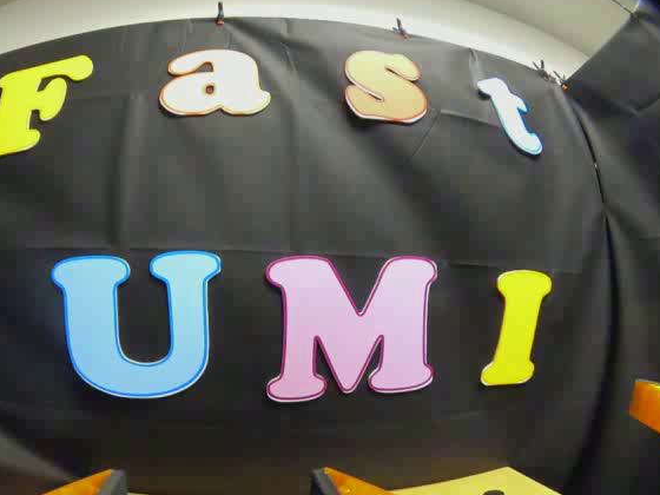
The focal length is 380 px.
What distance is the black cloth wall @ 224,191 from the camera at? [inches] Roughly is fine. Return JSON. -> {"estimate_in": 29}
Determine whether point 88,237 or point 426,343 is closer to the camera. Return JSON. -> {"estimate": "point 88,237"}
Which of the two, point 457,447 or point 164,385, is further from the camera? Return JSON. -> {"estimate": "point 457,447"}
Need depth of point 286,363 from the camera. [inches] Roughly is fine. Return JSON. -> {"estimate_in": 28}
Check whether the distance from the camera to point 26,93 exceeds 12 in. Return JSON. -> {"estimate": true}
